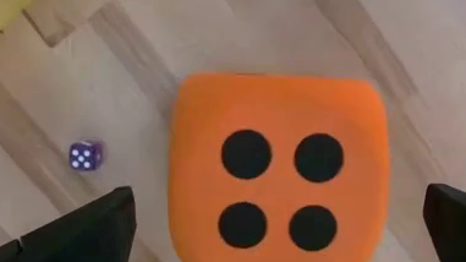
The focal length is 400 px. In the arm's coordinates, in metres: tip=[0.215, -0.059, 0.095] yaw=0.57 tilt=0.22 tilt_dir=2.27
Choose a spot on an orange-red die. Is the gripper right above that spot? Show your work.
Orange-red die: at (275, 181)
Going straight down, the gripper lands at: (283, 184)
Error right in the image ≈ -0.003 m
Error up in the image ≈ 0.002 m
Image right, in the arm's axes = (cos(yaw), sin(yaw)) = (cos(0.57), sin(0.57)) = (0.842, 0.540)
Image up, in the arm's axes = (-sin(yaw), cos(yaw)) = (-0.540, 0.842)
Move = error right × image right + error up × image up = -0.003 × (0.842, 0.540) + 0.002 × (-0.540, 0.842) = (-0.004, 0.000) m
New position = tip + move = (0.215, -0.059) + (-0.004, 0.000) = (0.211, -0.059) m
Length of the move = √((-0.004)² + 0.000²) = 0.004 m
Lined up (within 0.02 m)? 0.004 < 0.02, so yes
